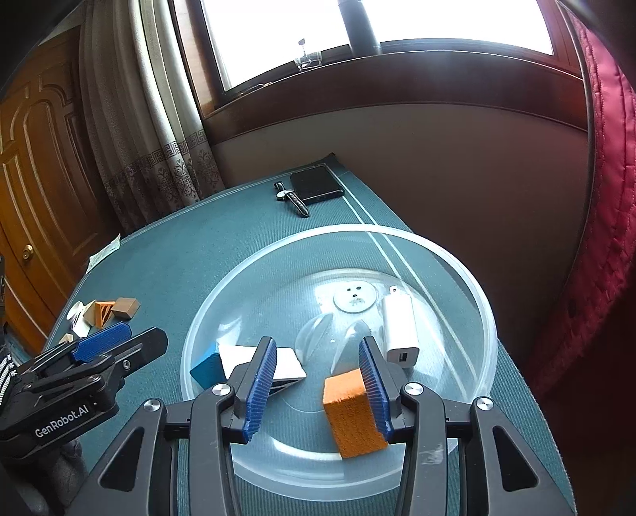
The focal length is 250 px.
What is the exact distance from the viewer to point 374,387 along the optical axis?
0.086 m

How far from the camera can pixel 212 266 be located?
305 millimetres

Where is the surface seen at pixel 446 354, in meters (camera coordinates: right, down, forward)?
(0.090, 0.053, 0.151)

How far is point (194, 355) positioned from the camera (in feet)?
0.532

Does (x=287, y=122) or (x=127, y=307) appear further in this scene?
(x=287, y=122)

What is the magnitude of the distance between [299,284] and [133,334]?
0.742 ft

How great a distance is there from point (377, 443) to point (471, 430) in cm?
7.1

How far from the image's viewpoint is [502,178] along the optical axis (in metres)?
0.355

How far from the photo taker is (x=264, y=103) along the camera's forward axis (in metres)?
0.503

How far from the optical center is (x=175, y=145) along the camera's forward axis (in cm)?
60.4

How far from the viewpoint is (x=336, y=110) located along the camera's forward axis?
44.7cm

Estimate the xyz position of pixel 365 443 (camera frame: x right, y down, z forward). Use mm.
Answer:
(25, 93, 114)

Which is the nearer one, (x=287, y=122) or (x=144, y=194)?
(x=287, y=122)

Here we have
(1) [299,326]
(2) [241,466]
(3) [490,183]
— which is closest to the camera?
(2) [241,466]

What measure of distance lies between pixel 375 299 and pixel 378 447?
12.0 centimetres

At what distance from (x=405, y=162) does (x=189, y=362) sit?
1.693 feet

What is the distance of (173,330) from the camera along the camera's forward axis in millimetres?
231
